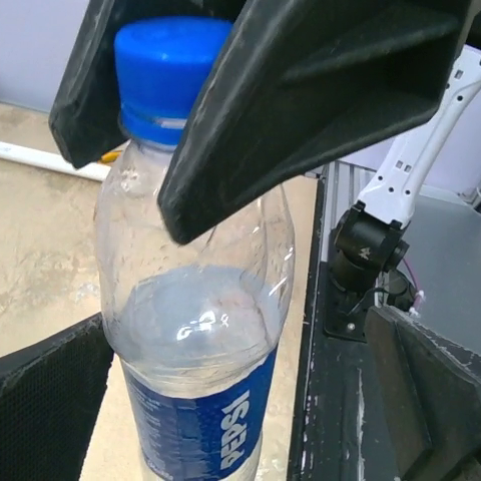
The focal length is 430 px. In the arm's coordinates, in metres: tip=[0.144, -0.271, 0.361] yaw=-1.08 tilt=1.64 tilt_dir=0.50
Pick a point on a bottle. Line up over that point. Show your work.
Bottle: at (194, 332)
Where the gripper would land: (249, 314)
Offset right in the picture ≈ -0.017 m
Offset up in the picture ≈ -0.027 m
Picture right, in the arm's axes = (cos(yaw), sin(yaw)) = (cos(-1.08), sin(-1.08)) = (0.471, -0.882)
Picture up, in the arm's axes = (-sin(yaw), cos(yaw)) = (0.882, 0.471)
Move = offset right * picture right + offset up * picture up = -0.017 * (0.471, -0.882) + (-0.027) * (0.882, 0.471) = (-0.032, 0.002) m
New position = tip + move = (0.144, -0.271) + (-0.032, 0.002) = (0.112, -0.269) m
Distance to move = sqrt((-0.032)^2 + 0.002^2) = 0.032 m
Lined up to begin with (within 0.02 m)? 0.032 >= 0.02, so no
